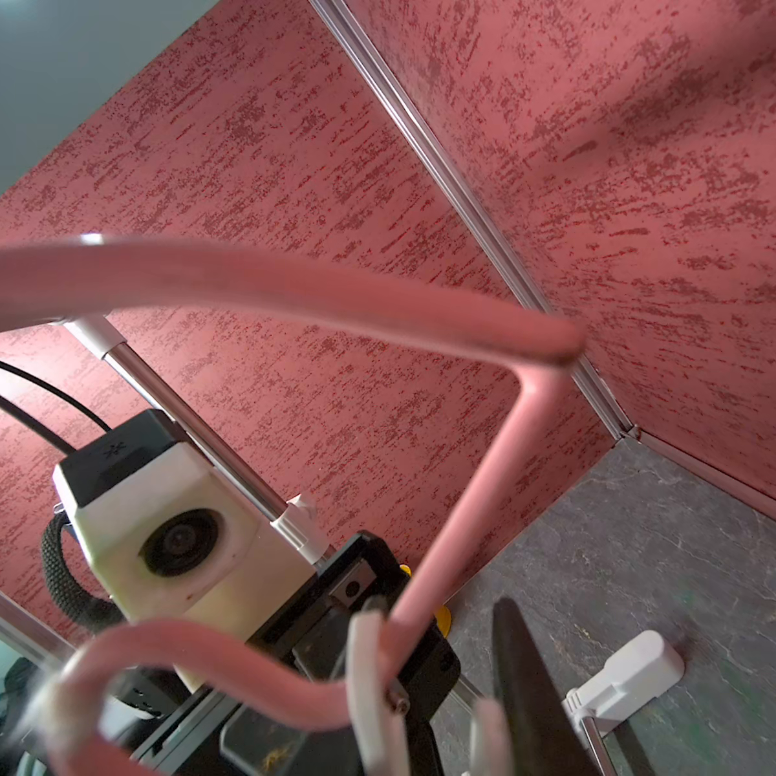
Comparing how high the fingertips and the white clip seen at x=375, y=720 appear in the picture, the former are higher.
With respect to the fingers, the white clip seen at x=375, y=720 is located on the left.
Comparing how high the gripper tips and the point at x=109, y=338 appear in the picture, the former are lower.
